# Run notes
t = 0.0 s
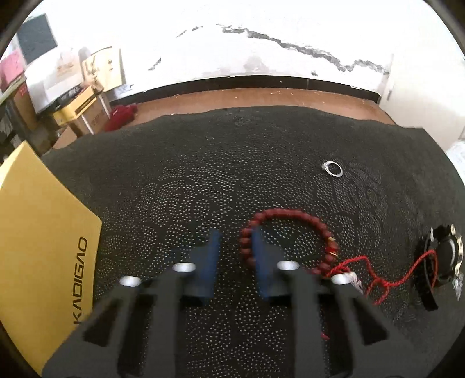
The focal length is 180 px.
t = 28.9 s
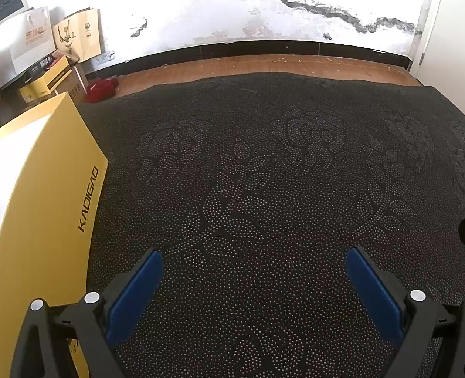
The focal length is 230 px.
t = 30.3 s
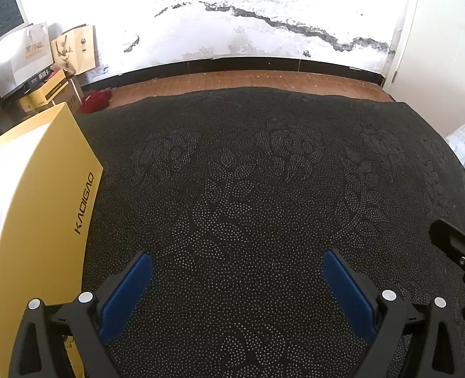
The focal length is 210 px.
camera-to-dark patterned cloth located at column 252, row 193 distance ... 22 centimetres
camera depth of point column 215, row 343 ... 13 centimetres
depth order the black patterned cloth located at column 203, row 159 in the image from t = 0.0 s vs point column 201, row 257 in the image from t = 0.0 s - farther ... the black patterned cloth located at column 203, row 159 in the image from t = 0.0 s
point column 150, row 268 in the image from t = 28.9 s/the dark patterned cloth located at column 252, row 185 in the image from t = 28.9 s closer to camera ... point column 150, row 268 in the image from t = 28.9 s
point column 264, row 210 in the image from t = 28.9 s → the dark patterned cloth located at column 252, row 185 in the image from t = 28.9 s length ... 3 centimetres
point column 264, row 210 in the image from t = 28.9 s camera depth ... 20 centimetres
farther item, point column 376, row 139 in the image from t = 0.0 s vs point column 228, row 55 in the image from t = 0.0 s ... point column 228, row 55 in the image from t = 0.0 s
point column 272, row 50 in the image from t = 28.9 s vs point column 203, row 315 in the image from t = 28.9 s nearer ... point column 203, row 315 in the image from t = 28.9 s
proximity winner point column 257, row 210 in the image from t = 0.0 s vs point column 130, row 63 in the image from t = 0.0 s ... point column 257, row 210 in the image from t = 0.0 s
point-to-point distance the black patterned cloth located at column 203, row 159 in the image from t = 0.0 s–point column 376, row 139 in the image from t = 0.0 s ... 24 centimetres
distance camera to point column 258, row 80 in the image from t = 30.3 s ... 125 centimetres
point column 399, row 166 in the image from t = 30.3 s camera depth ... 24 centimetres
